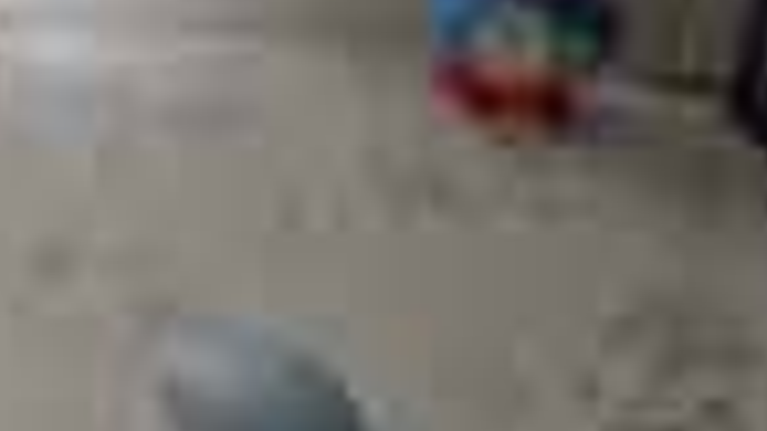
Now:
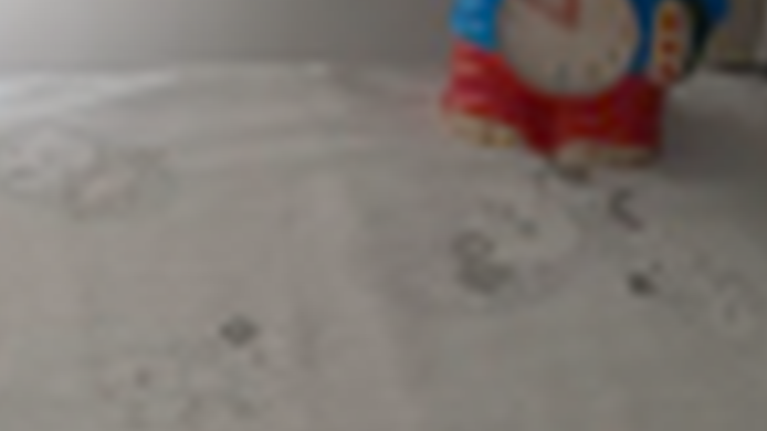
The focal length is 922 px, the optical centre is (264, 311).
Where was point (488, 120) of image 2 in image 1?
[451, 97]
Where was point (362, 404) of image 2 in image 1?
[365, 253]
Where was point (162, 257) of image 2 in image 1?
[242, 165]
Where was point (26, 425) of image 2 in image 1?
[171, 248]
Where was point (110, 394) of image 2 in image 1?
[219, 236]
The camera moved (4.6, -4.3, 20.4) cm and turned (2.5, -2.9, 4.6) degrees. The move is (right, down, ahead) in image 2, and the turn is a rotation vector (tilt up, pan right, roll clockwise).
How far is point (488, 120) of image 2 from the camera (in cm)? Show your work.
Match in image 1: (451, 97)
Lens distortion: too large to triangulate
Depth ≈ 42.6 cm
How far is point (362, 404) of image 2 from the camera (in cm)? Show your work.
Match in image 1: (365, 253)
Lens distortion: small
With the camera's turn undone = (365, 253) rotated by (-2.5, 2.9, -4.6) degrees = (409, 283)
Shift in y = 283 − 404 = -121 px
Pixels from centre = 283 − 311 = -28 px
Depth = (focal length × move down − pixels from centre × move ahead) / shift = (922 × (-4.3) − (-28) × 20.4) / (-121) = (-3964.6 − (-571.2)) / (-121) = -3393.4 / (-121) = 28.0 cm
